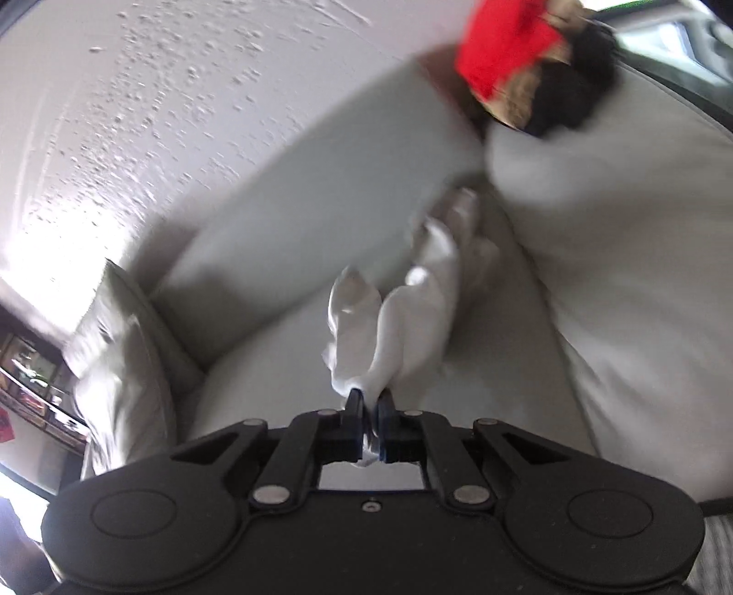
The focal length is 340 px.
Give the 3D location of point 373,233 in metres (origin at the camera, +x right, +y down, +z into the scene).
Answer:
(0.002, -0.143, 0.604)

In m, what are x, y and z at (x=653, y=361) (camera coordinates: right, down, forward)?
(0.210, 0.037, 0.186)

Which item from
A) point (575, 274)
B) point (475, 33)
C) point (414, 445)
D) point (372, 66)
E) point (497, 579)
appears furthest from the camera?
point (372, 66)

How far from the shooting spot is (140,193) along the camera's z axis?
0.719 m

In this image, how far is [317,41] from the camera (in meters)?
0.487

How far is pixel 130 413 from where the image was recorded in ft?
2.244

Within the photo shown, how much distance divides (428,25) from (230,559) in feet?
2.371

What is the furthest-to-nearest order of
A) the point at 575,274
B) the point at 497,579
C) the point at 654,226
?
the point at 575,274
the point at 654,226
the point at 497,579

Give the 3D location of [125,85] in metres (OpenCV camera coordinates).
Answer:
(-0.572, -0.527, 0.490)

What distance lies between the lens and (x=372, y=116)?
0.508 m

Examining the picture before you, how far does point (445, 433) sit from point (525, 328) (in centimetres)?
28.8

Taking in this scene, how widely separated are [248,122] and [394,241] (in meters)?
0.417

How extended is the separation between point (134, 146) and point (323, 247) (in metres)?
0.581

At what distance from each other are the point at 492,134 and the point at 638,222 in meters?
0.333

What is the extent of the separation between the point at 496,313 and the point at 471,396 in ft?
0.339

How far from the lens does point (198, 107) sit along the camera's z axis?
0.573 m

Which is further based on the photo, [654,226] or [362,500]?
[654,226]

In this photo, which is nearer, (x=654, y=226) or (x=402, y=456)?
(x=402, y=456)

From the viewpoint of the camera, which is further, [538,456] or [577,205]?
[577,205]

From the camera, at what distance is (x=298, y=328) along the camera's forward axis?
636 millimetres

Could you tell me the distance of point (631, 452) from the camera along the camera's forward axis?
0.577 feet

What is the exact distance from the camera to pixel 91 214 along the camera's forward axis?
74.7 centimetres

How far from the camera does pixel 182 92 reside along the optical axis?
53.8 cm
